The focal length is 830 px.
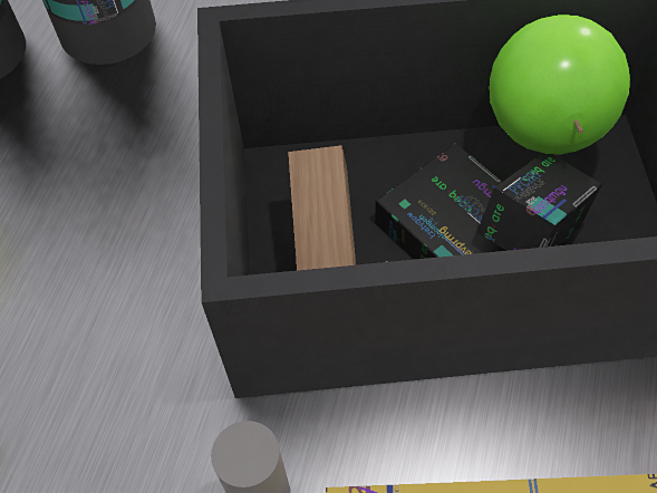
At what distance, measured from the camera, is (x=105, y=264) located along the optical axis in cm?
54.6

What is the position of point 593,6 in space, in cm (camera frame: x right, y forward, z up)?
(16.2, 50.6, 14.6)

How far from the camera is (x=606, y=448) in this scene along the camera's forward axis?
0.467m

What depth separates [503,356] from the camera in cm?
47.5

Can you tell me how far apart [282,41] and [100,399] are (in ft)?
0.795

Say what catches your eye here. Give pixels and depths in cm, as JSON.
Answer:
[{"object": "block", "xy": [321, 209], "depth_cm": 48.2}, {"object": "box", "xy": [538, 205], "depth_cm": 46.4}, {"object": "cylinder", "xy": [251, 472], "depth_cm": 39.3}]

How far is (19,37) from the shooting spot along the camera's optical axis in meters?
0.643

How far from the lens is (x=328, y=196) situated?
48.4 centimetres

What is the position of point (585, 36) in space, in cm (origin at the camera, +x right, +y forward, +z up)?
(14.2, 45.9, 11.6)

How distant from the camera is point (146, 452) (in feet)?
1.562

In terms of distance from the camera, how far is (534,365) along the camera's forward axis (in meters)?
0.491

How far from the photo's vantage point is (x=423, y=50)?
525 mm
